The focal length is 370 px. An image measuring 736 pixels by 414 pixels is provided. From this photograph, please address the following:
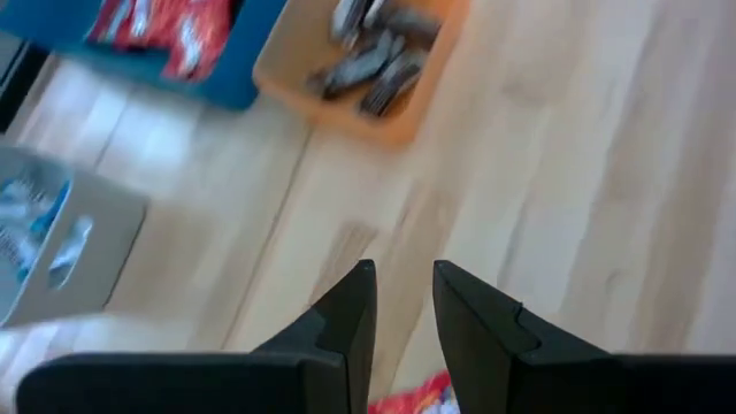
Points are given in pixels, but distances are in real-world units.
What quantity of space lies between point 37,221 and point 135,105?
0.14 meters

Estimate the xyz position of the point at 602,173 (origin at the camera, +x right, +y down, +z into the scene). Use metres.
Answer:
(0.174, -0.028, 0.279)

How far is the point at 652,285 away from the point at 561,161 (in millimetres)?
107

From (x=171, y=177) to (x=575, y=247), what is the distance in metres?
0.36

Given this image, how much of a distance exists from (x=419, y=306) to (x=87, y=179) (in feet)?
0.92

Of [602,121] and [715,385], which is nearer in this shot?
[715,385]

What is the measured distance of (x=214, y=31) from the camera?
0.35m

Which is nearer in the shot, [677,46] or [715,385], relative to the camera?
[715,385]

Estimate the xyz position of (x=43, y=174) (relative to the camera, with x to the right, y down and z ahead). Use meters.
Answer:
(-0.334, -0.037, 0.375)

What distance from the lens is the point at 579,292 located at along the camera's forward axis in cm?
26.5

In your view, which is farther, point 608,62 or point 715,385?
point 608,62

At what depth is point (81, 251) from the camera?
0.975 ft

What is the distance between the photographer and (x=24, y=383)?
0.04 m

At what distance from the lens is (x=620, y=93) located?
0.29 m

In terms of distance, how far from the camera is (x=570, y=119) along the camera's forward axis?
291 mm

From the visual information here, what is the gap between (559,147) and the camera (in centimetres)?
28.9

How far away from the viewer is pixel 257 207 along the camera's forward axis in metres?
0.33
